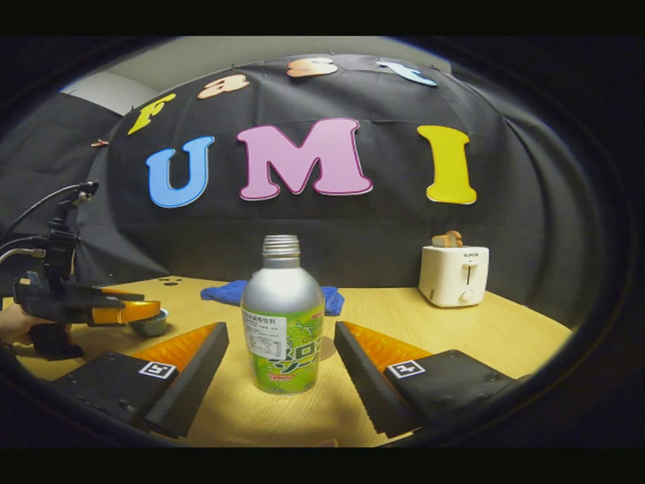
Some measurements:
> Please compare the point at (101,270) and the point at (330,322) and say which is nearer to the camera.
The point at (330,322)
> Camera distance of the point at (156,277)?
66.6 cm
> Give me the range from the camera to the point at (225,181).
57.7 cm
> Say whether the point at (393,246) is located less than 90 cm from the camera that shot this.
Yep
